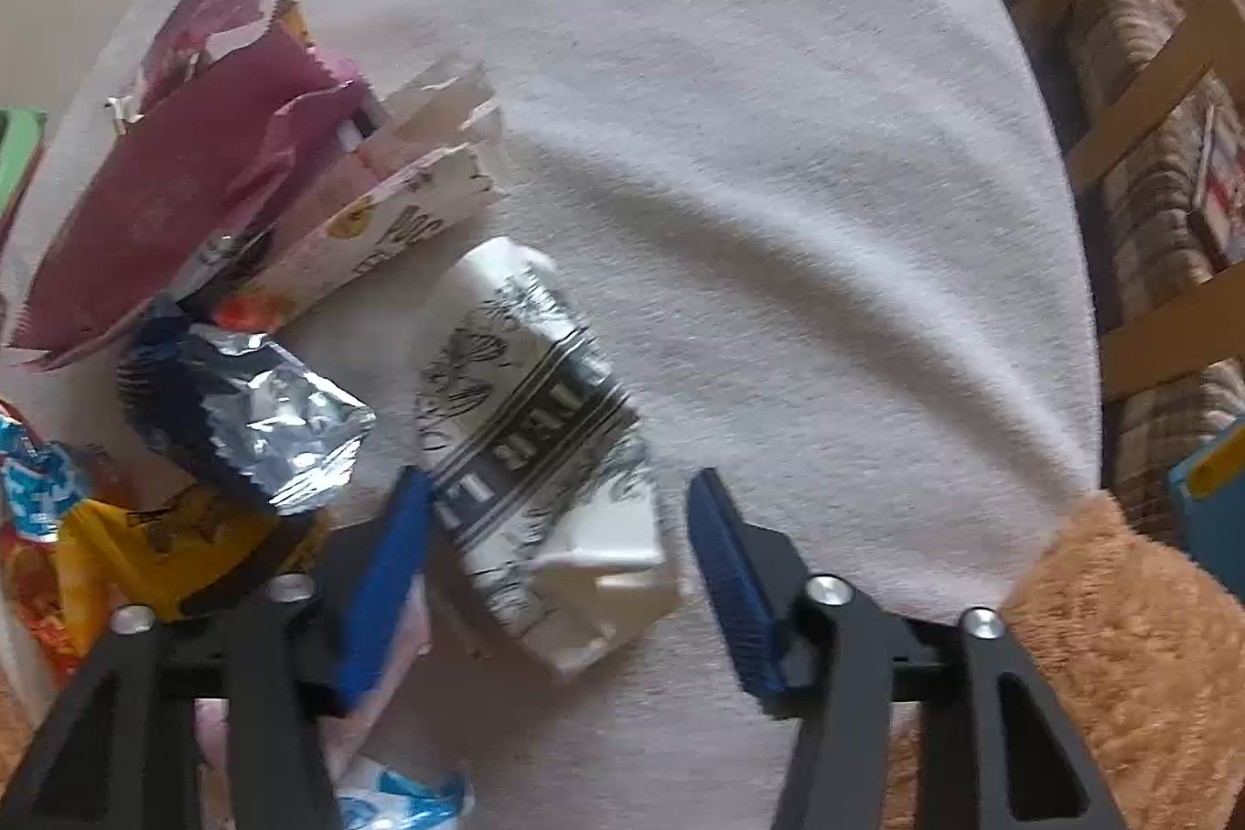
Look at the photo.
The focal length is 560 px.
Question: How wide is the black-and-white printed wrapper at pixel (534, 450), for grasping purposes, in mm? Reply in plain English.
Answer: The black-and-white printed wrapper at pixel (534, 450) is approximately 47 millimetres in width.

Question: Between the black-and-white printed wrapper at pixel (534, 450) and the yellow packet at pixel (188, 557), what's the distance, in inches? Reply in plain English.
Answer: The Euclidean distance from the black-and-white printed wrapper at pixel (534, 450) to the yellow packet at pixel (188, 557) measures 3.4 inches.

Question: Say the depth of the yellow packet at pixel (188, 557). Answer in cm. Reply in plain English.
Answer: The yellow packet at pixel (188, 557) sits 10.2 centimetres from the camera.

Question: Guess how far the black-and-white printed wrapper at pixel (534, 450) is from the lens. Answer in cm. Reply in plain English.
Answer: From where the picture was taken, the black-and-white printed wrapper at pixel (534, 450) is about 11.1 centimetres away.

